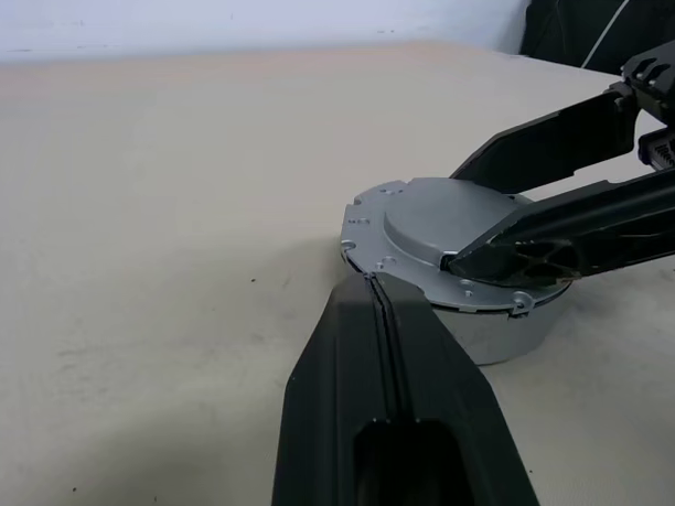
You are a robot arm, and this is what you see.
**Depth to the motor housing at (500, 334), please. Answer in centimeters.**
14.9 centimeters

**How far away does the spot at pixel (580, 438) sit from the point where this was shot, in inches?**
5.5 inches

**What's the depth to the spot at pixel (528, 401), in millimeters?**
150 millimeters

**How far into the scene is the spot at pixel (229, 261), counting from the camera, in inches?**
8.3 inches

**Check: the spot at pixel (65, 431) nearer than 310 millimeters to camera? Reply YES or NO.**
YES

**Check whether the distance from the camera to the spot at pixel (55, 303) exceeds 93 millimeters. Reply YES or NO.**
YES

